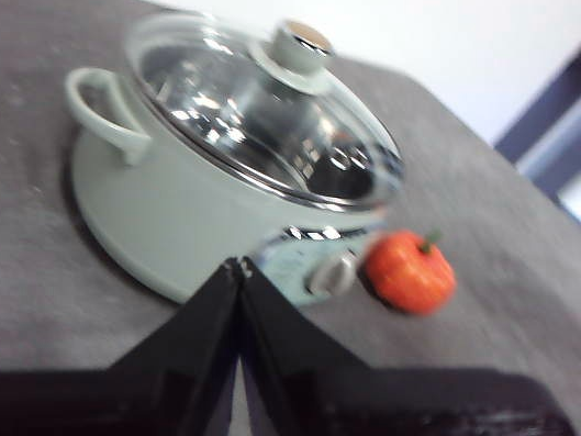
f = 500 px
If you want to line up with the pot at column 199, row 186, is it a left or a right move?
left

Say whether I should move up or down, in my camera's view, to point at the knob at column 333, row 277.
down

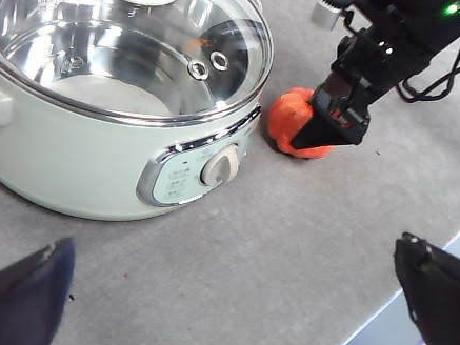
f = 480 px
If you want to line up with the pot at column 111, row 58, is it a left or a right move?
left

